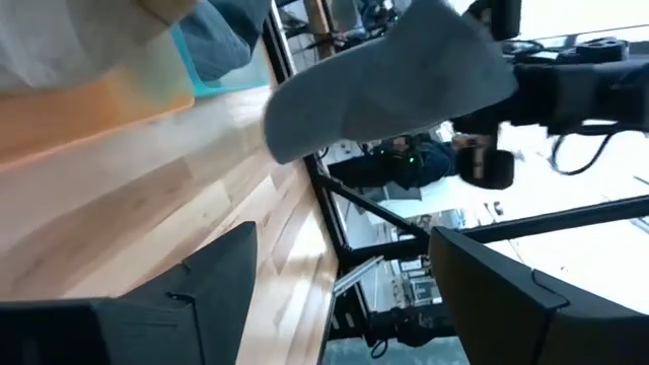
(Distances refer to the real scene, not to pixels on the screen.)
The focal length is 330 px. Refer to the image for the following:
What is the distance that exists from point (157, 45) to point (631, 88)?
1.327ft

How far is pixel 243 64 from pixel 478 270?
39.7cm

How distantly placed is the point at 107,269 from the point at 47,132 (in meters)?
0.10

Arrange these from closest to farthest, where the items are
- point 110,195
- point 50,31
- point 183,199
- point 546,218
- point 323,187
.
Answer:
point 50,31
point 110,195
point 183,199
point 546,218
point 323,187

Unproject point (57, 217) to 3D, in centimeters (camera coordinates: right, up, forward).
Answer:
(-17.7, -2.1, 21.3)

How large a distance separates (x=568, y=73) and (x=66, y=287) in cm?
42.3

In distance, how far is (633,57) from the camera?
0.975 ft

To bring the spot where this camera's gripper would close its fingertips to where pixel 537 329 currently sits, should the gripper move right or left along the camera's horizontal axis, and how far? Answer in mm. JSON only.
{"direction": "right", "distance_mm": 31}

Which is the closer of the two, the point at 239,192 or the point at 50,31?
the point at 50,31

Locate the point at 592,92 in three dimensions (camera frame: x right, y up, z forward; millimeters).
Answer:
(237, 83, 289)

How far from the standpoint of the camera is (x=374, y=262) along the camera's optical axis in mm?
823

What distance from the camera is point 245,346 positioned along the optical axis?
37.6 centimetres

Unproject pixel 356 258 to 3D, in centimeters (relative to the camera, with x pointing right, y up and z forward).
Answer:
(7.7, -18.9, 86.0)

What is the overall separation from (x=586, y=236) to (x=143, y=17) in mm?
4252

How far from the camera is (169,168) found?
0.33m

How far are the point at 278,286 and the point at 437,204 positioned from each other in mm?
3730

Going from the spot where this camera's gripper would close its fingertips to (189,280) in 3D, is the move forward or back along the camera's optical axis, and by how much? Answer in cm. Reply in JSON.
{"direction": "back", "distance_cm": 4.4}

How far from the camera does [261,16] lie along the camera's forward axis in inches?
16.91

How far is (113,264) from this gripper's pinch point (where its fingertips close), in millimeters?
220

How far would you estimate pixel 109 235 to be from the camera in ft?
0.81

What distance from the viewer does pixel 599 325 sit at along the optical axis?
5.2 cm

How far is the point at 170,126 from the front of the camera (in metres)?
0.34

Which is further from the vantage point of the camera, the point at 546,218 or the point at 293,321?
the point at 546,218

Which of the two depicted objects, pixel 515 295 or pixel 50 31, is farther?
pixel 50 31

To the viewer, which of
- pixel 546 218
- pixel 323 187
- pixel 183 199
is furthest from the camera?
pixel 323 187

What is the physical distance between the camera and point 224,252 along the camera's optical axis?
0.260ft

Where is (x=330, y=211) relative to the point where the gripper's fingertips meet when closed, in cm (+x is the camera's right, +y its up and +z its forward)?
(-0.2, -4.7, 73.3)
